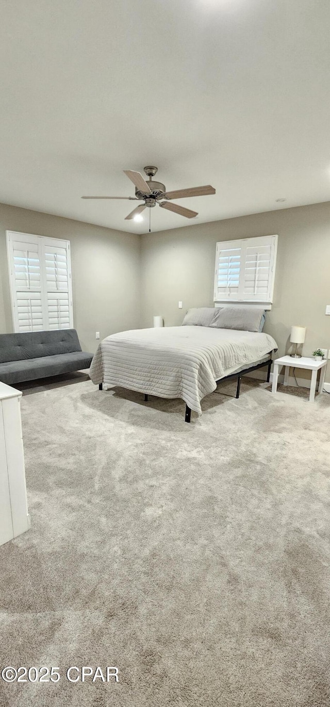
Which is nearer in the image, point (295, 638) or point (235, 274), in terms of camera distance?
point (295, 638)

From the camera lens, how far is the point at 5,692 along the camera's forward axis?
1004 mm

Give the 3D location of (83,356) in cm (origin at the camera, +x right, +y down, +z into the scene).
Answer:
(-123, 5, 461)

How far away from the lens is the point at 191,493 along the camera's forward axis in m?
2.03

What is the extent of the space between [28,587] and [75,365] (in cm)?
326

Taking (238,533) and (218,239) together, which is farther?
(218,239)

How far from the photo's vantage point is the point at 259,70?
67.6 inches

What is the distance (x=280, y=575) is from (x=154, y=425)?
5.79 ft

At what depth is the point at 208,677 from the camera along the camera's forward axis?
104cm

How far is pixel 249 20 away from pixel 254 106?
2.20 feet

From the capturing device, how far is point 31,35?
4.95ft

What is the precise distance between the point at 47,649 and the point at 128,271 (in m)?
5.82

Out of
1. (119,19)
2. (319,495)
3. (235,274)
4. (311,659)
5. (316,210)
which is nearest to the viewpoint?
(311,659)

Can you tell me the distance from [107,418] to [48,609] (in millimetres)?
1976

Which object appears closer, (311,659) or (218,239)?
(311,659)

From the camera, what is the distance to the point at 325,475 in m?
2.27

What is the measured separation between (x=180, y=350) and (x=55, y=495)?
1749 millimetres

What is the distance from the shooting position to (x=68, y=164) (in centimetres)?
297

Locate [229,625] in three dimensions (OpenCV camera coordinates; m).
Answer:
(0.26, 1.08, 1.21)

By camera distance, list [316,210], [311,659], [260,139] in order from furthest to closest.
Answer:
[316,210], [260,139], [311,659]

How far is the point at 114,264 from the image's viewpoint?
589 cm

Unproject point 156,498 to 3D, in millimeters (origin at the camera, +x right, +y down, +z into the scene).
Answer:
(-55, 936, 1973)

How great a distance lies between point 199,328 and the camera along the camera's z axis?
15.6 feet
